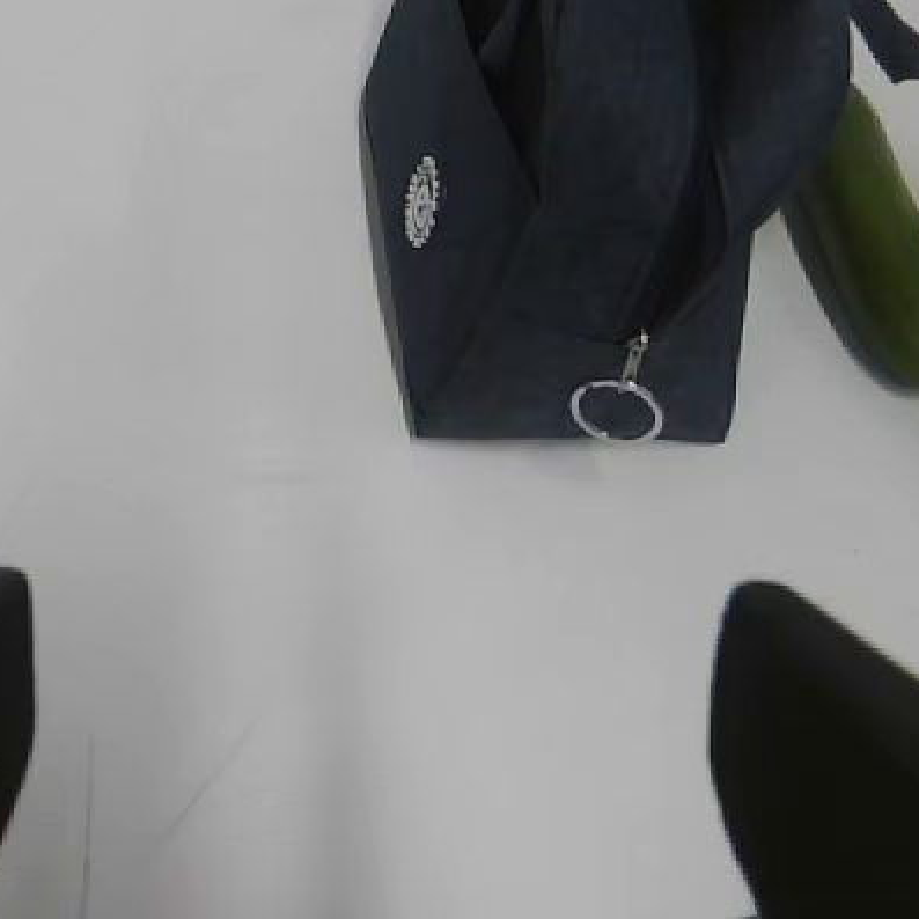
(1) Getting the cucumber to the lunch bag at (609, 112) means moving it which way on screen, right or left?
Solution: Left.
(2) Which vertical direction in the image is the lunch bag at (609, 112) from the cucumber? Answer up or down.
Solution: Up.
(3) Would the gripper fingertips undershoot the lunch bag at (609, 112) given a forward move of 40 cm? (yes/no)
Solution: No.
